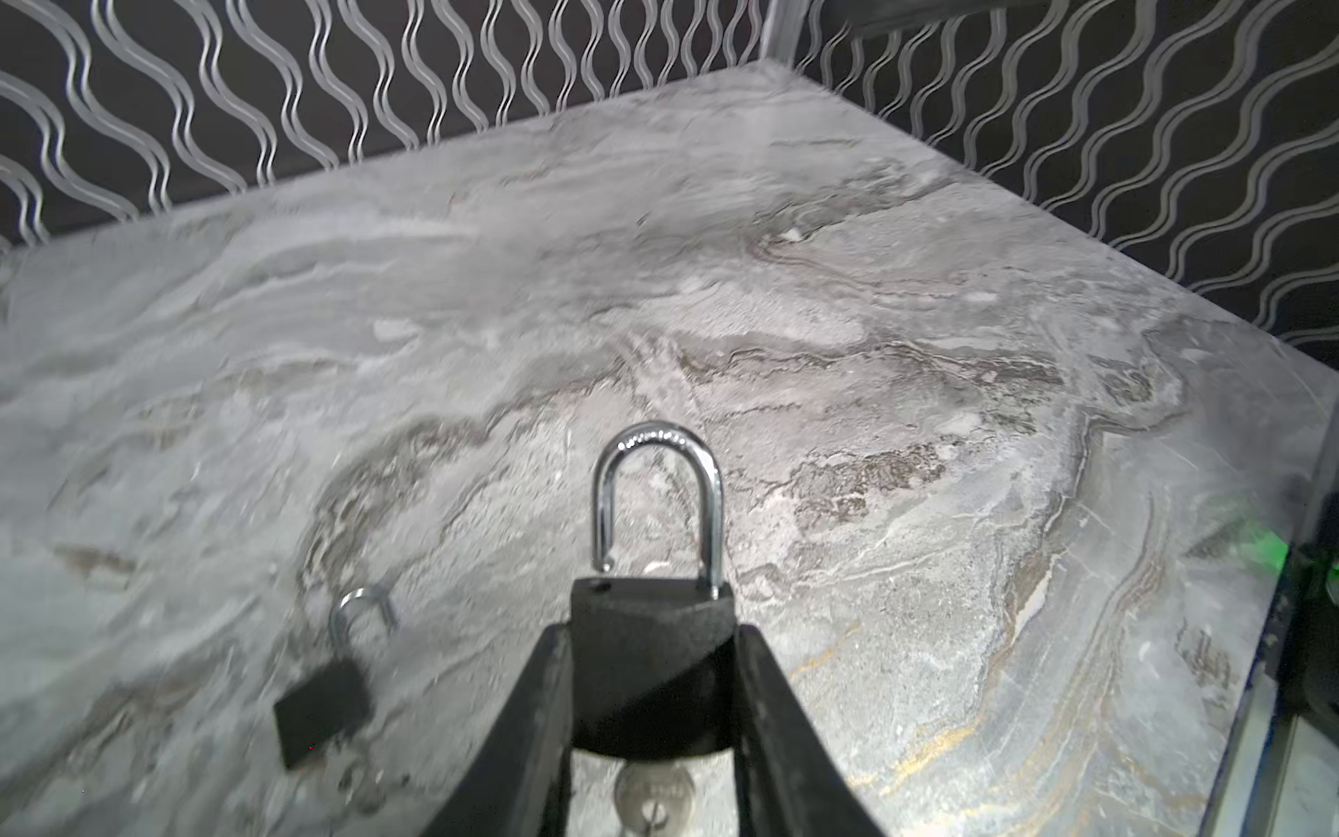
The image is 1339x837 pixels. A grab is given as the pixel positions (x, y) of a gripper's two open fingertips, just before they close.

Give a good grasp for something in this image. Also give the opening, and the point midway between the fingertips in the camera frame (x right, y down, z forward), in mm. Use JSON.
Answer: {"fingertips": [[256, 754], [391, 673]], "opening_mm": 54, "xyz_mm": [-148, 134, 210]}

